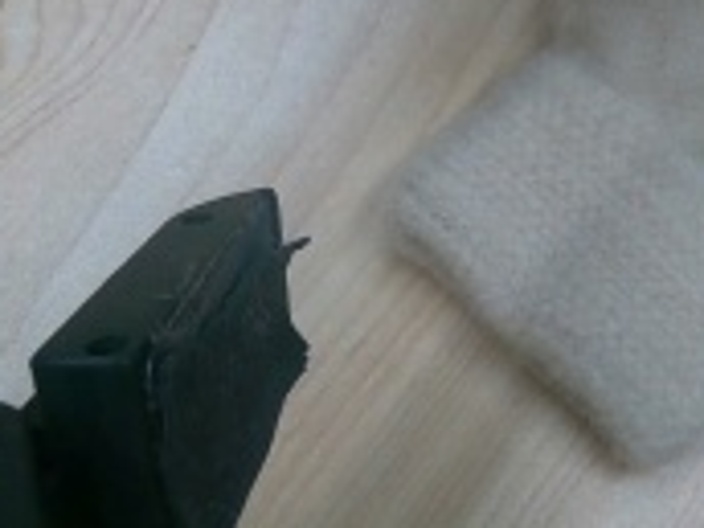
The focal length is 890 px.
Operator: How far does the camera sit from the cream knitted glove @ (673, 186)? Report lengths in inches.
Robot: Approximately 7.2 inches.
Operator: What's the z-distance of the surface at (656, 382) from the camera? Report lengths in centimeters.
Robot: 16.0 centimeters.
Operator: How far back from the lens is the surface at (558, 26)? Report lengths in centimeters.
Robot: 19.5 centimeters, roughly.
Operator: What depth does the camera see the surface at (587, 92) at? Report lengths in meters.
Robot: 0.190 meters from the camera.
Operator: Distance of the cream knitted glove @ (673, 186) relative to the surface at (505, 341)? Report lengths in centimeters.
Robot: roughly 5.0 centimeters
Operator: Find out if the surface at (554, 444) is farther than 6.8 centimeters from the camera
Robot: yes
